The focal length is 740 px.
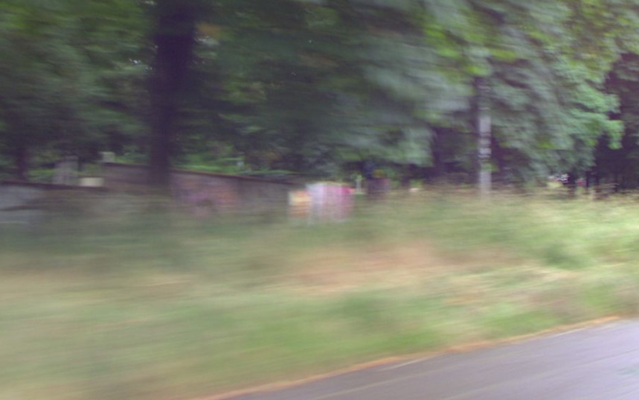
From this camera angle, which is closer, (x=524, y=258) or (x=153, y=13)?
(x=524, y=258)

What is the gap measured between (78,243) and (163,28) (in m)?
5.64

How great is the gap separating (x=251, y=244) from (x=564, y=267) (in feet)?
13.4

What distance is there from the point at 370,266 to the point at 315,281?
0.95m

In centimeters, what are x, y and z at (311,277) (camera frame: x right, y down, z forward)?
(-9, 72, 726)

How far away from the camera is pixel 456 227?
8.86 metres

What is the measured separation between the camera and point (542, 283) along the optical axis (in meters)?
7.96

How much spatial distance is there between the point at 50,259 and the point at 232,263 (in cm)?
170

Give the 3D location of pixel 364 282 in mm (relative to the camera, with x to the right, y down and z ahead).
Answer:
(436, 786, 7407)

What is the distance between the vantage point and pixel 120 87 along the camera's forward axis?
53.1 feet

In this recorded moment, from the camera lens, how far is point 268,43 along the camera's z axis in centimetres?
688

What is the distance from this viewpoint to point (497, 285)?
7610mm

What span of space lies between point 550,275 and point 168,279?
4557 millimetres

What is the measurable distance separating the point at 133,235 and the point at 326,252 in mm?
2085

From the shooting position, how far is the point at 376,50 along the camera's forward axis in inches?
268

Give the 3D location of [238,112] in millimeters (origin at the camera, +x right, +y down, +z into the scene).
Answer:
(-1205, -1244, 10795)

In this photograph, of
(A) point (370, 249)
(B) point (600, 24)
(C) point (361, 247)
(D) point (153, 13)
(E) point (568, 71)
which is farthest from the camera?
(E) point (568, 71)

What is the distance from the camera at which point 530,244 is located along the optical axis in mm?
9746

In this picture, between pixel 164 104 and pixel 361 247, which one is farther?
pixel 164 104

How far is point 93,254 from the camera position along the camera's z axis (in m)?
6.73

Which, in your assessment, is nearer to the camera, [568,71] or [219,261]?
[219,261]

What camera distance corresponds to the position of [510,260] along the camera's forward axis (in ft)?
30.4

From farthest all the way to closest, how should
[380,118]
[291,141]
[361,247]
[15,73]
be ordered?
[15,73]
[291,141]
[361,247]
[380,118]
